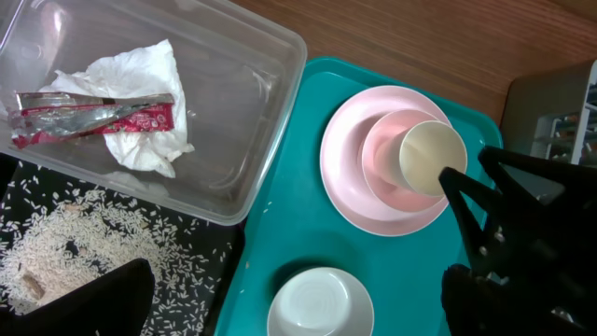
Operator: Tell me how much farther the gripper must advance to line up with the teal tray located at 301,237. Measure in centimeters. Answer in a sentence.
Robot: The forward distance from the fingertips along the approach axis to the teal tray located at 301,237 is 22.9 cm.
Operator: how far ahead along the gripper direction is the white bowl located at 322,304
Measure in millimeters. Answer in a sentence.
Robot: The approach depth from the fingertips to the white bowl located at 322,304 is about 191 mm.
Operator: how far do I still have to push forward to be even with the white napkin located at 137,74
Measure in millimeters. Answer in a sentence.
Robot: The forward offset of the white napkin located at 137,74 from the gripper's fingertips along the approach axis is 259 mm.
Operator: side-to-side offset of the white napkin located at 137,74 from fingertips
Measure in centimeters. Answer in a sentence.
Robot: Measured left/right from the fingertips, the white napkin located at 137,74 sits 17.2 cm left.
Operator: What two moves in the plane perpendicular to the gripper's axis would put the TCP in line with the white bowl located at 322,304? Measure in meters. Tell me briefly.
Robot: The gripper should go 0.028 m right and 0.243 m down.
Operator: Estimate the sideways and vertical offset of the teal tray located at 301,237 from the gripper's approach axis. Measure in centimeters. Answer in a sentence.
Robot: It's 0.2 cm right and 16.9 cm down in the gripper's frame.
